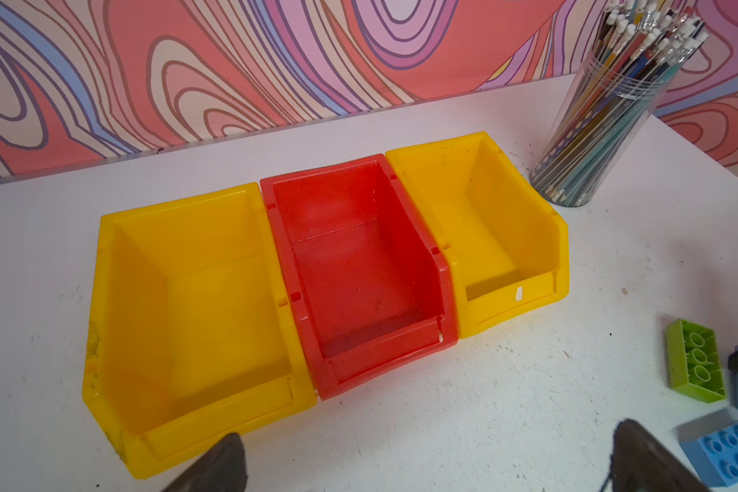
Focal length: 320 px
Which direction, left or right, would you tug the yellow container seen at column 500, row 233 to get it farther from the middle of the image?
right
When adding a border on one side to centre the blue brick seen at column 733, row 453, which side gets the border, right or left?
right
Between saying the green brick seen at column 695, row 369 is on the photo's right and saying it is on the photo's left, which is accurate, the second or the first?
the first
